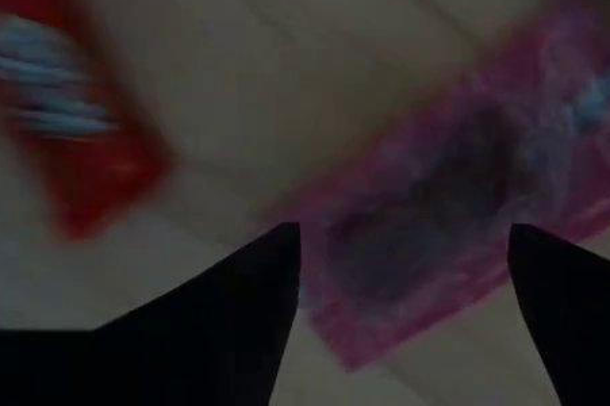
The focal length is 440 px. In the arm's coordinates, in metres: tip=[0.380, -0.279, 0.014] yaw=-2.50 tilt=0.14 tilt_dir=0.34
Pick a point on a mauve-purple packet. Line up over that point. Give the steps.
Mauve-purple packet: pixel (501, 217)
Going straight down, the gripper lands at: (414, 208)
Gap right in the picture ≈ 0.025 m
Gap up in the picture ≈ -0.002 m
Picture right, in the arm's axes = (cos(yaw), sin(yaw)) = (cos(-2.50), sin(-2.50)) = (-0.801, -0.598)
Picture up, in the arm's axes = (-sin(yaw), cos(yaw)) = (0.598, -0.801)
Move = gap right * picture right + gap up * picture up = 0.025 * (-0.801, -0.598) + (-0.002) * (0.598, -0.801) = (-0.021, -0.013) m
Goal = tip + move = (0.380, -0.279) + (-0.021, -0.013) = (0.359, -0.292) m
Distance to move = sqrt((-0.021)^2 + (-0.013)^2) = 0.025 m
Already lined up (within 0.02 m)? 0.025 >= 0.02, so no
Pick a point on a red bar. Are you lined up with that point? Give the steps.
Red bar: pixel (49, 95)
Going straight down, the gripper lands at: (414, 208)
Gap right in the picture ≈ -0.093 m
Gap up in the picture ≈ 0.034 m
Picture right, in the arm's axes = (cos(yaw), sin(yaw)) = (cos(-2.50), sin(-2.50)) = (-0.801, -0.598)
Picture up, in the arm's axes = (-sin(yaw), cos(yaw)) = (0.598, -0.801)
Move = gap right * picture right + gap up * picture up = -0.093 * (-0.801, -0.598) + 0.034 * (0.598, -0.801) = (0.095, 0.028) m
Goal = tip + move = (0.380, -0.279) + (0.095, 0.028) = (0.475, -0.251) m
Distance to move = sqrt(0.095^2 + 0.028^2) = 0.099 m
Lined up (within 0.02 m)? 0.099 >= 0.02, so no
